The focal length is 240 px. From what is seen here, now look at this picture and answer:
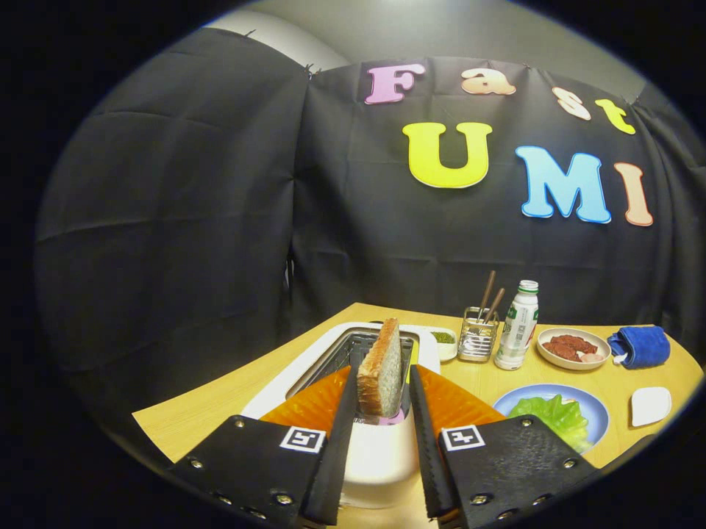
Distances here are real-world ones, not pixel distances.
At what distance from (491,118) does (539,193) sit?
379 mm

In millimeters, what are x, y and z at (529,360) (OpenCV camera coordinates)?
(382, 242, 384)

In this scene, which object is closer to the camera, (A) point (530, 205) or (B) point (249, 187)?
(A) point (530, 205)

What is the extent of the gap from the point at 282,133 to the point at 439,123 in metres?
0.619

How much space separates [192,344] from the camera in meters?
0.650

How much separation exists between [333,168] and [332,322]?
0.642 metres

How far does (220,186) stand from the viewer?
0.688 meters

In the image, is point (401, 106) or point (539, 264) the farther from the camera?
point (401, 106)

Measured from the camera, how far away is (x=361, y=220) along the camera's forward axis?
84.9 cm

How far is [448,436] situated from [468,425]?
0.017 metres

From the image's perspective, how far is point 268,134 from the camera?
2.546ft

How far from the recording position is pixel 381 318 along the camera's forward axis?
27.99 inches

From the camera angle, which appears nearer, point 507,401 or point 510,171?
point 507,401

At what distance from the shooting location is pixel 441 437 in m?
0.055

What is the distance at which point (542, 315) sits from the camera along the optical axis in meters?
0.617

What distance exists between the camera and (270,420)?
7.3 cm

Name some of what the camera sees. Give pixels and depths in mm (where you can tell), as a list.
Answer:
- blue plate [593, 413]
- bench [200, 415]
- toaster [376, 448]
- folded blue cloth [639, 346]
- green cap [528, 288]: 346 mm

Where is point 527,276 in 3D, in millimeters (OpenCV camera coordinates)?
(567, 40, 640)
